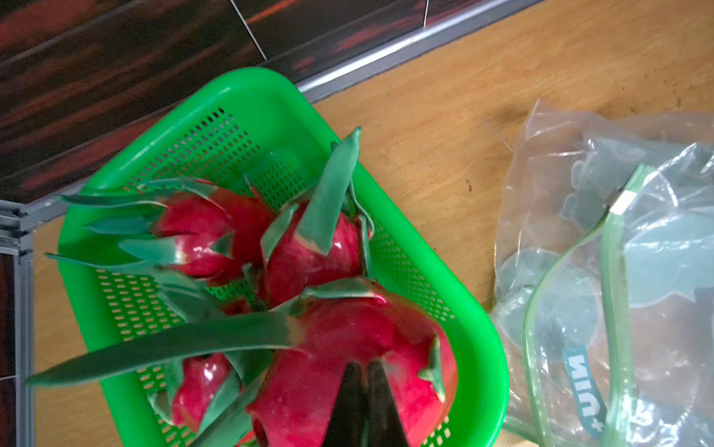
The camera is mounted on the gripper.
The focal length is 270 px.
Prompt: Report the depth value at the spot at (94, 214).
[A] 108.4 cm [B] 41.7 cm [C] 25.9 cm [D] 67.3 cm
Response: C

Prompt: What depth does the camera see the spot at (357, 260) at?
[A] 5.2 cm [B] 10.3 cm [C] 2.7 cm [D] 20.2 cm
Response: D

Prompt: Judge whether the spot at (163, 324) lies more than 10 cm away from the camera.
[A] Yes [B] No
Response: A

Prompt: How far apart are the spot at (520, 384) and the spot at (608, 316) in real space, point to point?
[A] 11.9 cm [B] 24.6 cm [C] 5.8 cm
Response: A

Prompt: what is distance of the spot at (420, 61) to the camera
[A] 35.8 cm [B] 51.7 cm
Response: A

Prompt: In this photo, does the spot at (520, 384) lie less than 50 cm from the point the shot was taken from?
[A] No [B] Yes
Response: B

